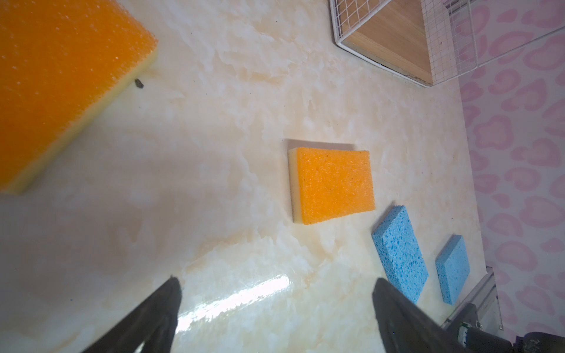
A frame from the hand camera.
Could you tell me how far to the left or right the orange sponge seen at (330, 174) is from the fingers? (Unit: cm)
6.1 centimeters to the right
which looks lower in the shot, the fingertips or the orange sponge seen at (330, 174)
the fingertips
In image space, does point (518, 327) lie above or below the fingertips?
below
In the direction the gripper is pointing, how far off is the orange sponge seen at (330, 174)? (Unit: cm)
12.6 centimeters
